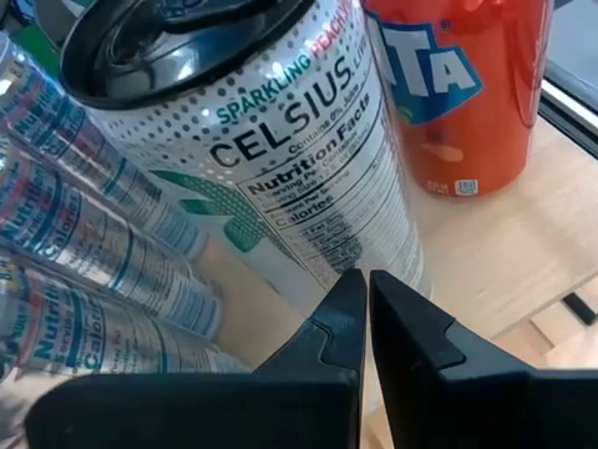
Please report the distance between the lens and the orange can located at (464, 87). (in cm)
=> 13.9 cm.
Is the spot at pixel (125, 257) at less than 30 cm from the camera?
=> Yes.
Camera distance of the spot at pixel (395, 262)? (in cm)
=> 13.3 cm.
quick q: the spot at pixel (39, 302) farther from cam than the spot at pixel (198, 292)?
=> No.
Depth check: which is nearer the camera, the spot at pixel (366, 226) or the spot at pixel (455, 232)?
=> The spot at pixel (366, 226).
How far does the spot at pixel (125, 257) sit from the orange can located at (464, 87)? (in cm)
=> 14.1 cm.
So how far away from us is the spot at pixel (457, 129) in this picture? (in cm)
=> 15.7 cm.
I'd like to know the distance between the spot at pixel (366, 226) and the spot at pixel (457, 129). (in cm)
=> 7.6 cm.
